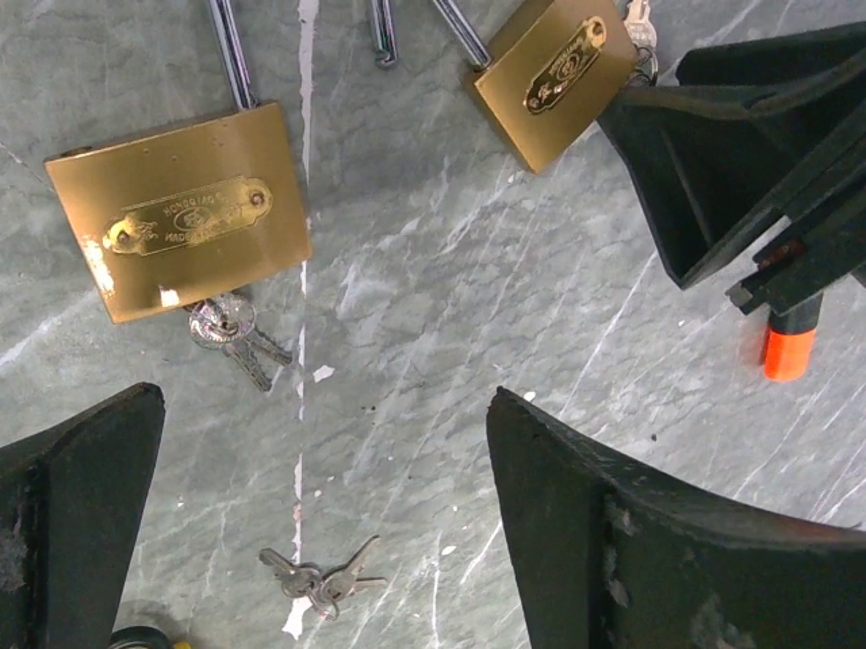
To keep the brass padlock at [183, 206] in the shot while discarding one half, left or right, which half goes?
=> right
One statement says the brass padlock is right of the image centre; another says it is left. Which should be accepted, the first or the second?
=> the second
